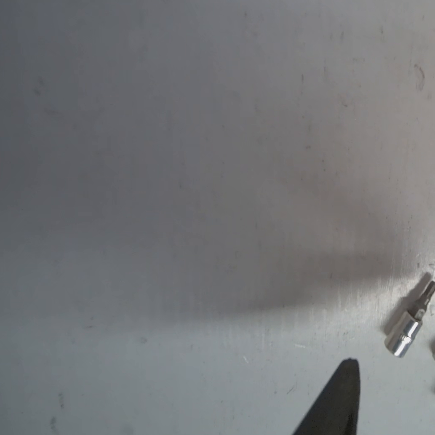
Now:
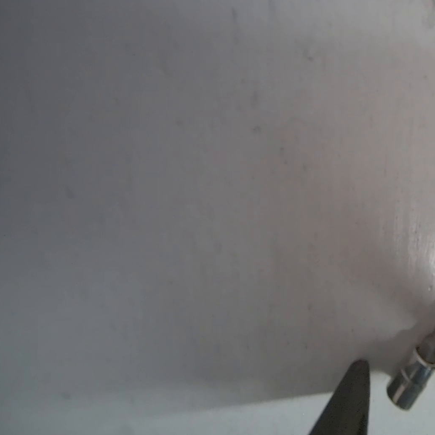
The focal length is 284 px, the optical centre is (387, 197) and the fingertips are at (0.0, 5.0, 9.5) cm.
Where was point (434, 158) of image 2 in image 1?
[422, 171]
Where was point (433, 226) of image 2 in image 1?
[421, 218]
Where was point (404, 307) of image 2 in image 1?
[399, 278]
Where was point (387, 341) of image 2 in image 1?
[386, 305]
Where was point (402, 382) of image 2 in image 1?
[396, 337]
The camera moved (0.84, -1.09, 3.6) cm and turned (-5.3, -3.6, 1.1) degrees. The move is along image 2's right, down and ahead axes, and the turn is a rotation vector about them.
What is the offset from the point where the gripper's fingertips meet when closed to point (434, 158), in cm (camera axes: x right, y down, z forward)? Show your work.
Match in image 1: (422, 171)
Lens distortion: small
With the camera's turn undone = (422, 171) rotated by (5.3, 3.6, -1.1) degrees = (440, 143)
Shift in y = 143 − 158 = -15 px
Pixels from centre = 143 − 197 = -54 px
Depth = (focal length × move down − pixels from centre × move ahead) ÷ shift = (284 × (-1.09) − (-54) × 3.6) ÷ (-15) = (-309.56 − (-194.4)) ÷ (-15) = -115.16 ÷ (-15) = 7.7 cm
Right of the camera = (x − centre x) × depth ÷ focal length = (434 − 387) × 7.7 ÷ 284 = 1.3 cm
Down from the camera = (y − centre y) × depth ÷ focal length = (158 − 197) × 7.7 ÷ 284 = -1.1 cm
Offset = (right, down, depth) − fingertips = (1.3, -1.1, 7.7) − (0.0, 5.0, 9.5) = (1.3, -6.1, -1.8) cm
Between the fingers? no
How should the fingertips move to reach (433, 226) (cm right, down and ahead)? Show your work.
Match in image 1: (421, 218)
Lens distortion: small
With the camera's turn undone = (421, 218) rotated by (5.3, 3.6, -1.1) degrees = (439, 191)
Shift in y = 191 − 226 = -35 px
Pixels from centre = 191 − 197 = -6 px
Depth = (focal length × move down − pixels from centre × move ahead) ÷ shift = (284 × (-1.09) − (-6) × 3.6) ÷ (-35) = (-309.56 − (-21.6)) ÷ (-35) = -287.96 ÷ (-35) = 8.2 cm
Right of the camera = (x − centre x) × depth ÷ focal length = (433 − 387) × 8.2 ÷ 284 = 1.3 cm
Down from the camera = (y − centre y) × depth ÷ focal length = (226 − 197) × 8.2 ÷ 284 = 0.8 cm
Offset = (right, down, depth) − fingertips = (1.3, 0.8, 8.2) − (0.0, 5.0, 9.5) = (1.3, -4.2, -1.3) cm
Between the fingers? no
